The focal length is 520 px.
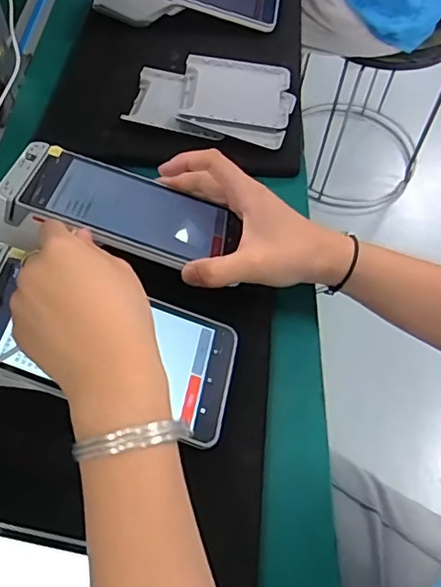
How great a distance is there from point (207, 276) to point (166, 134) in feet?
0.59

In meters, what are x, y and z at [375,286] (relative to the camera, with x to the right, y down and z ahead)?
(0.103, -0.009, 0.385)

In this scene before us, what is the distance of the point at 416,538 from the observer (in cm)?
52.4

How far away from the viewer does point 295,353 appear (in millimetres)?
400

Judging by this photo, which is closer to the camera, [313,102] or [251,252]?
[251,252]

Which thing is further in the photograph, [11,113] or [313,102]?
[313,102]

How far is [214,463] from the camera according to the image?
347 mm

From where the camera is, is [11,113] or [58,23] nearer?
[11,113]

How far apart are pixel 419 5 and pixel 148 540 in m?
0.89

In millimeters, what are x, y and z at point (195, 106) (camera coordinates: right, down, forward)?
(-23, -177, 475)

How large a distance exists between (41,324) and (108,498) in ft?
0.29

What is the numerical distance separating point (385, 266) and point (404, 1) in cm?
65.5

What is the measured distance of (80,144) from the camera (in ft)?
1.61

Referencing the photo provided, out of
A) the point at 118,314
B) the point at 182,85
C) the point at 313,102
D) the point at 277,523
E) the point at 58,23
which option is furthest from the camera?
the point at 313,102

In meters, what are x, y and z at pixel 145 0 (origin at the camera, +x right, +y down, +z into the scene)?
(-0.079, -0.317, 0.517)

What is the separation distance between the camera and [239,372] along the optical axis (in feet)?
1.26

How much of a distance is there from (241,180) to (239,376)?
136 mm

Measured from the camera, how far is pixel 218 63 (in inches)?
19.38

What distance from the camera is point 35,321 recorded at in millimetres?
276

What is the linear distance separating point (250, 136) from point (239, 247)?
15.1 centimetres

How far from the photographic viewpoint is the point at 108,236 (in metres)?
0.36

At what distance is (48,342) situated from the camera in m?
0.28

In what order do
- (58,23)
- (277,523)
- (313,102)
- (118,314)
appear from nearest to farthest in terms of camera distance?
(118,314), (277,523), (58,23), (313,102)
